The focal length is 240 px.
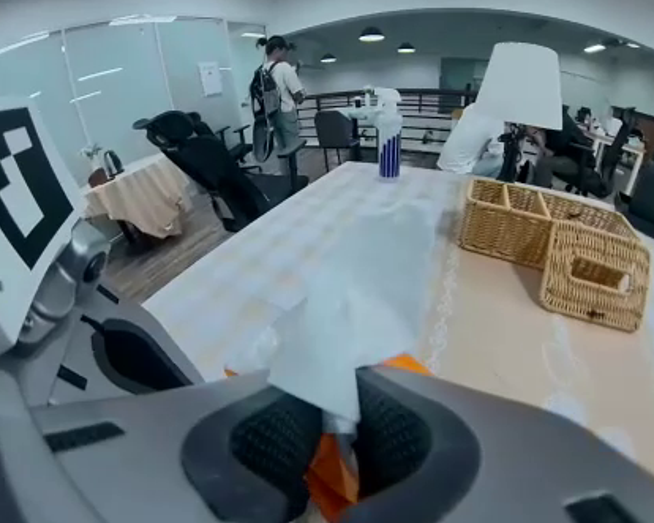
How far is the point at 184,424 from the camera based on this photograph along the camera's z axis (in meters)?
0.05

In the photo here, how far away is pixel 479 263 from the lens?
33.7cm

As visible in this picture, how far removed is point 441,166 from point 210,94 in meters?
3.24

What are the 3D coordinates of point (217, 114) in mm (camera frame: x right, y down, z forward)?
(-1647, -2129, 2989)

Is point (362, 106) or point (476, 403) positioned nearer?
point (476, 403)

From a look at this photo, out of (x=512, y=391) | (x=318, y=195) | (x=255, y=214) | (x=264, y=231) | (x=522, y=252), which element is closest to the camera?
(x=512, y=391)

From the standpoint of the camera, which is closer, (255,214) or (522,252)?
(522,252)

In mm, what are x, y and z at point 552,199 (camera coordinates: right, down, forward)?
(413, -108, 323)

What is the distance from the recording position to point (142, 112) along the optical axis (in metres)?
2.09

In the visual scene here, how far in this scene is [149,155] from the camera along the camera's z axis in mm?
2348

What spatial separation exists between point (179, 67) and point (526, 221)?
3796mm

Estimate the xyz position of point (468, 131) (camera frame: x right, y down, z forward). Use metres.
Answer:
(1.122, -1.027, 1.553)

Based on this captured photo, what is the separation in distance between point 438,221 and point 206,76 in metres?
3.83

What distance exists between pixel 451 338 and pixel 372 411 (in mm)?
205

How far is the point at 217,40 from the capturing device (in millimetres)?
2492

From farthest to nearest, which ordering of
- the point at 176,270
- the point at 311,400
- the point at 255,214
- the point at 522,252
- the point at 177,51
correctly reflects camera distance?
the point at 177,51 → the point at 176,270 → the point at 255,214 → the point at 522,252 → the point at 311,400

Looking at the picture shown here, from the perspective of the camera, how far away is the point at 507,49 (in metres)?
0.30

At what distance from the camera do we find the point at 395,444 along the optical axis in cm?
7.3

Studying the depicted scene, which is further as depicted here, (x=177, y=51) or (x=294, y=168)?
(x=177, y=51)

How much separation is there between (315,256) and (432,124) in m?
3.75

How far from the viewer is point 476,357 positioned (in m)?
0.22

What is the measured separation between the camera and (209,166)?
1045 mm

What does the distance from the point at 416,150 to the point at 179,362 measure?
12.704 ft
